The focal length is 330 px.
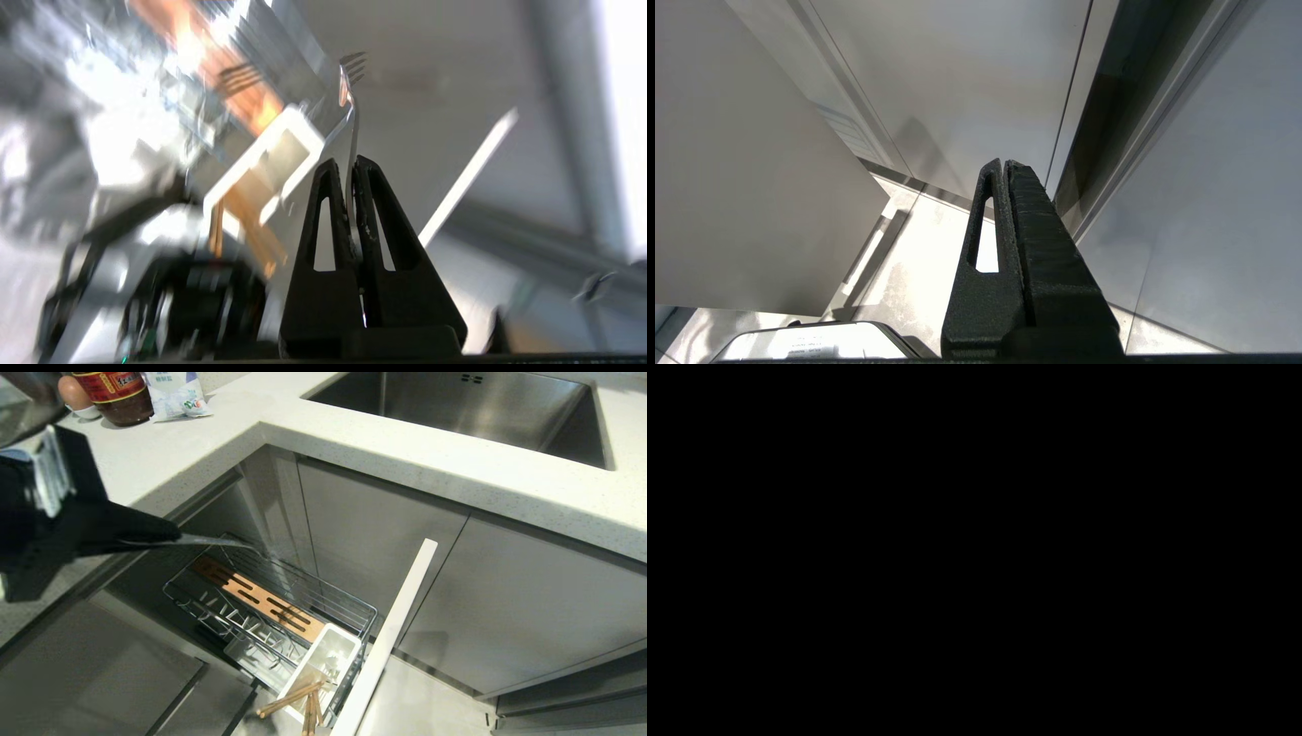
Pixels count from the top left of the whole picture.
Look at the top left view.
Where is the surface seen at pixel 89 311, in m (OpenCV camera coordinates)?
(-0.474, 0.257, 0.672)

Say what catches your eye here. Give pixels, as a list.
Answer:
- fork [352, 100]

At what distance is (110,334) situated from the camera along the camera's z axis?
0.690m

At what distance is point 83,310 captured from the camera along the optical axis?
0.670 metres

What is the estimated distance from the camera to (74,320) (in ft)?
2.190

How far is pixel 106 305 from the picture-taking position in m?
0.681

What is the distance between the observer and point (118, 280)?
0.684 meters

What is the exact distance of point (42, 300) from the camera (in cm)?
83.4

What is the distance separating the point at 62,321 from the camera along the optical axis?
667 mm

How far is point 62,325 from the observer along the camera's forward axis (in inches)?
26.26
